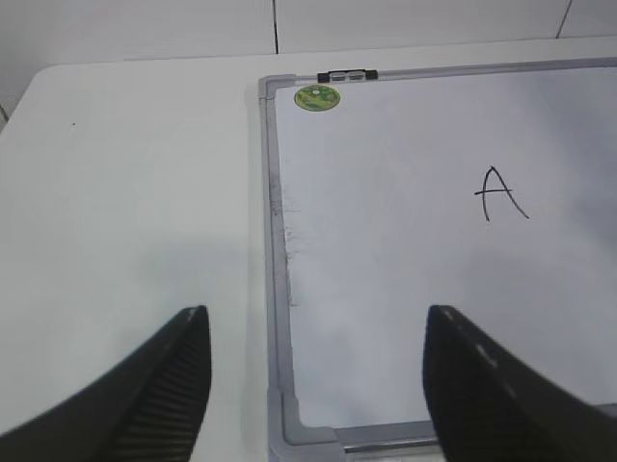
The spot at [104, 358]: less than 26 inches from camera? (Y/N)
Y
In this photo, does the spot at [539, 278] lie less than 30 inches from the point the shot was taken from? (Y/N)
Y
How far is the spot at [615, 354] away from the spot at [539, 278], in inches?
Around 2.9 inches, point to point.
For this image, determine the depth of the spot at [415, 74]. Give it in inches.
The camera is 23.2 inches from the spot at [415, 74].
